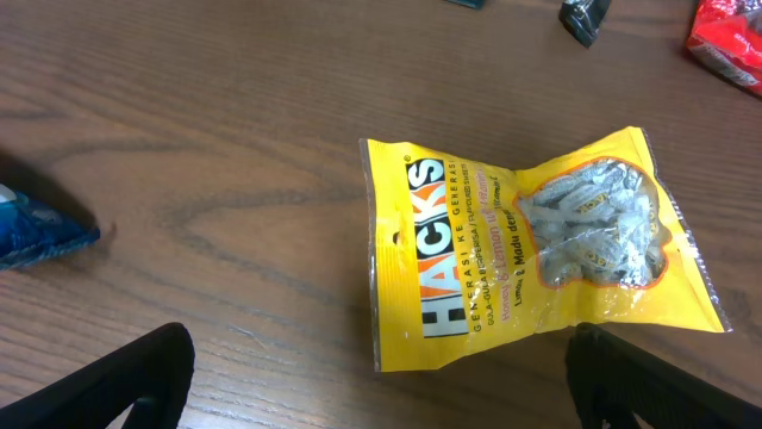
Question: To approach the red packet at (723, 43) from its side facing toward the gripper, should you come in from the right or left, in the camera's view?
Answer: left

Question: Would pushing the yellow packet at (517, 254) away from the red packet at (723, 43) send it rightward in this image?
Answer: no

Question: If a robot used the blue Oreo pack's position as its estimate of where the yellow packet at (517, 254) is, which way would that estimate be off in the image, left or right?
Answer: left

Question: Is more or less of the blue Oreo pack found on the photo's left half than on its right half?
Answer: more

